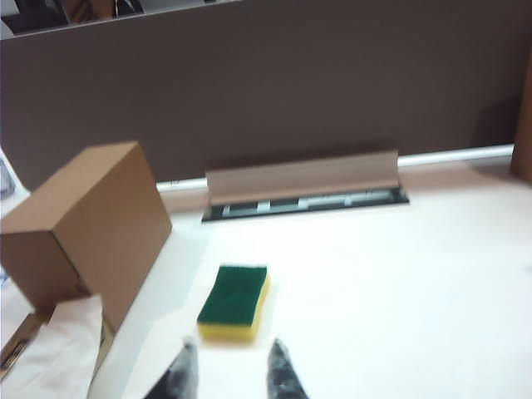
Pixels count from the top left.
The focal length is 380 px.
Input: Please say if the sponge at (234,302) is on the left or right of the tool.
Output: left
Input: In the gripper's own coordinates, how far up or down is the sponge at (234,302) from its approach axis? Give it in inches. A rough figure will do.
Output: down by 11 inches
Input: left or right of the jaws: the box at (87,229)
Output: left
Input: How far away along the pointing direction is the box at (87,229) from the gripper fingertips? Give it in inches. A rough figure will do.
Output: 12 inches
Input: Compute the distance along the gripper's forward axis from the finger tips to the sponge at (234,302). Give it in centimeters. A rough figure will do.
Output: 27 centimeters
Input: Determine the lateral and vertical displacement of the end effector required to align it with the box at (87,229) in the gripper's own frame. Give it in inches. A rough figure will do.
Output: left by 9 inches and down by 7 inches
